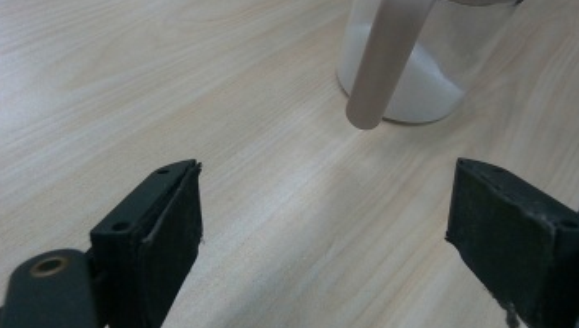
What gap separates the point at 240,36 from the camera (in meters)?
0.240

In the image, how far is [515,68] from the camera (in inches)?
9.84

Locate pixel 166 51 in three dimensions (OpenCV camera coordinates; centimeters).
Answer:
(-7.7, -7.0, 22.3)

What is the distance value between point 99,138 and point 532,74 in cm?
28.2

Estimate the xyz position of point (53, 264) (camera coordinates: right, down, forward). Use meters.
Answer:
(-0.042, 0.018, 0.064)

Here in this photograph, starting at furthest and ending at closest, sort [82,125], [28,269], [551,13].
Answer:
[551,13] > [82,125] > [28,269]

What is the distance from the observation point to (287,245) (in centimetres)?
15.5

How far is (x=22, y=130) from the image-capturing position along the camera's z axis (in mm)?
177

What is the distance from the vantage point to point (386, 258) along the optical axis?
0.155 metres

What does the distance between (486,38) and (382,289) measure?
0.125 m

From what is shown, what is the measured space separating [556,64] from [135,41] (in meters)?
0.300

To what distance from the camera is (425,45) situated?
0.160 metres

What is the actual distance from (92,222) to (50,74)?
103 millimetres

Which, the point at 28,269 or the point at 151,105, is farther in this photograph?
the point at 151,105

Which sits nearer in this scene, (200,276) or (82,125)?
(200,276)

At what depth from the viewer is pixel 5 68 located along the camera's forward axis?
7.90 inches

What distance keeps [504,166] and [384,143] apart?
0.067 m

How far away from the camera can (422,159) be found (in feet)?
0.623

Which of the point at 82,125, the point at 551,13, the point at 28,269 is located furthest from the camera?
the point at 551,13

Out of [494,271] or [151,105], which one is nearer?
[494,271]

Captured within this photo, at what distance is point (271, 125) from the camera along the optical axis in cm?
19.5

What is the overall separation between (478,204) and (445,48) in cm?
10.3

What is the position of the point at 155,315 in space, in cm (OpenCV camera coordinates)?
(-2.6, 2.9, 7.0)
